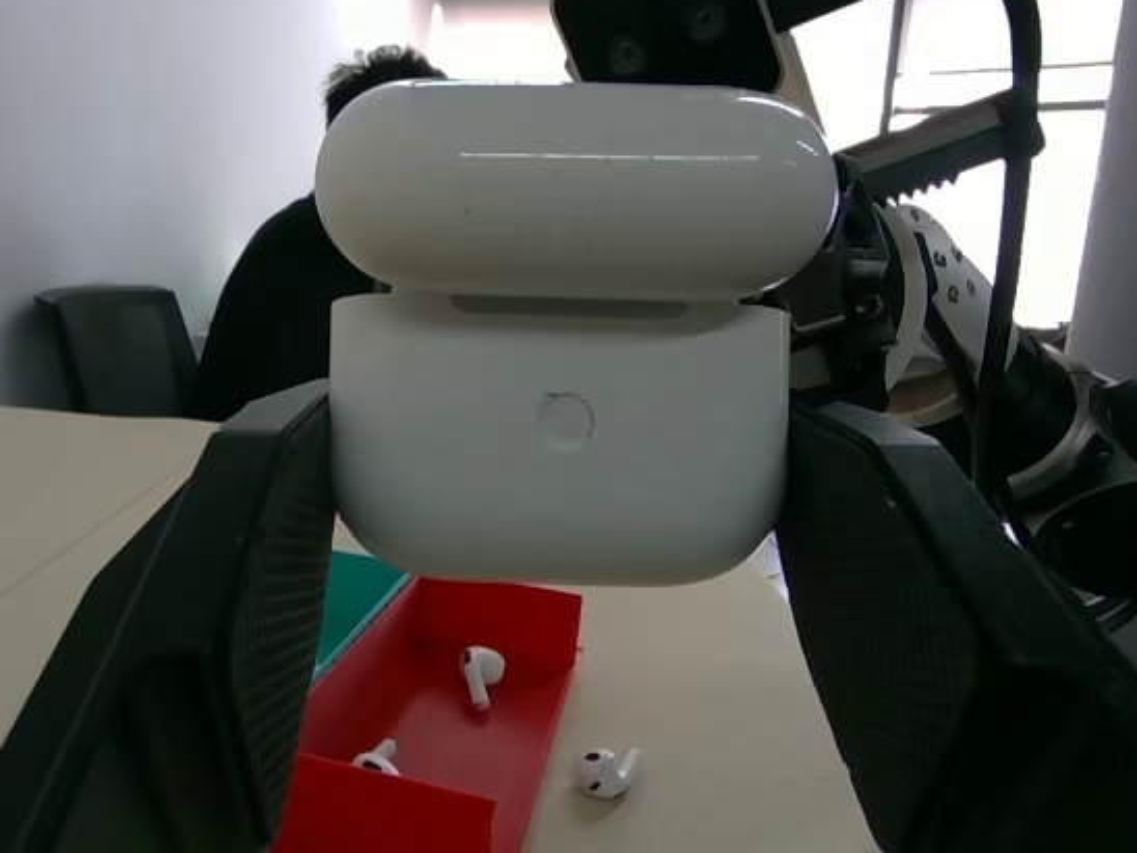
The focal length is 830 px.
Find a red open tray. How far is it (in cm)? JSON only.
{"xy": [455, 690], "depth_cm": 34.5}
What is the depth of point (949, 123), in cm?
16.9
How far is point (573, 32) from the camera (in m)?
0.179
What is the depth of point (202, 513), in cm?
6.8
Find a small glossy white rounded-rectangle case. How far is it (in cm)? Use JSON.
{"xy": [561, 426], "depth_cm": 8.7}
